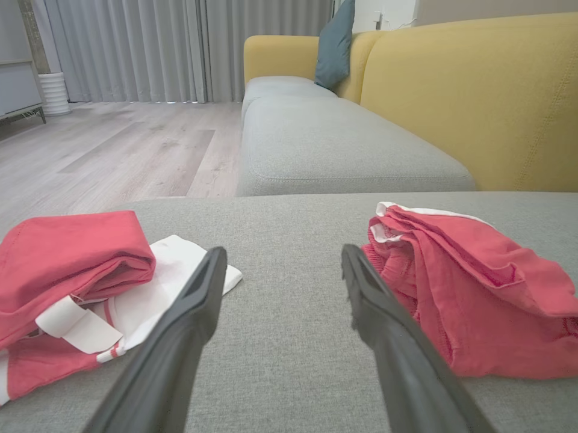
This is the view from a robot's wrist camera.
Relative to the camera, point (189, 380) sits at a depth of 68 mm.
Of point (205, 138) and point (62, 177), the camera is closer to point (62, 177).
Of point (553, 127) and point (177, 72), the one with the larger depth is point (177, 72).
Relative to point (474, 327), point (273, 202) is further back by 255 mm.
